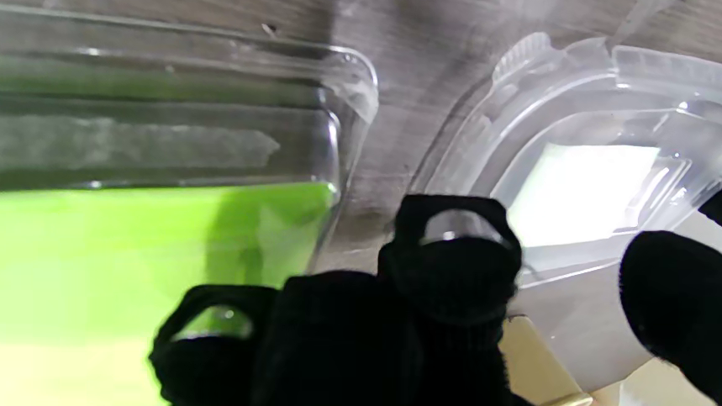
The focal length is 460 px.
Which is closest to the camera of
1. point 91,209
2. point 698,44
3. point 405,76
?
point 91,209

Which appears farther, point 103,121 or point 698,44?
point 698,44

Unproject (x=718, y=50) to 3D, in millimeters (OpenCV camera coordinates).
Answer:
(127, -55, 152)

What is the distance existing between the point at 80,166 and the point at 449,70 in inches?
3.25

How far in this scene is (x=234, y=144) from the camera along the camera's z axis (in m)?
0.09

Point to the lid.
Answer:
(601,154)

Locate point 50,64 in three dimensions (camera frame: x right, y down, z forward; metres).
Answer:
(-0.053, -0.024, 0.081)

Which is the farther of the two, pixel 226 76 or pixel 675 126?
pixel 675 126

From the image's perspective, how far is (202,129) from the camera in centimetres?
9.2

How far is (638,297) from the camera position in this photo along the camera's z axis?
0.07m

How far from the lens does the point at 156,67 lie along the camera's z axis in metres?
0.09

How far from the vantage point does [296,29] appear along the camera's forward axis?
93 millimetres

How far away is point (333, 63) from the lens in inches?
3.99

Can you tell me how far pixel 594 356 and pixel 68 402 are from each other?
0.56m

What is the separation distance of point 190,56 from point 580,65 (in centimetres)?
10.6

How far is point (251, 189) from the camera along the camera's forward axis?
9.2 centimetres

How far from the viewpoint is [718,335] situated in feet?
0.21

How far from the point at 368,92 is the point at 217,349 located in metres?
0.07
